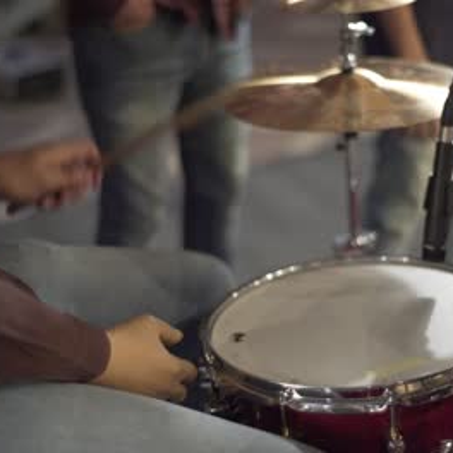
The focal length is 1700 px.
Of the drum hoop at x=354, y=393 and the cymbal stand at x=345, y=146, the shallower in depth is the drum hoop.
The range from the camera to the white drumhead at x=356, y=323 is 2.19 m.
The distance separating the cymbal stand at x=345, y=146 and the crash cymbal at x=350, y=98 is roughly 0.24 m.
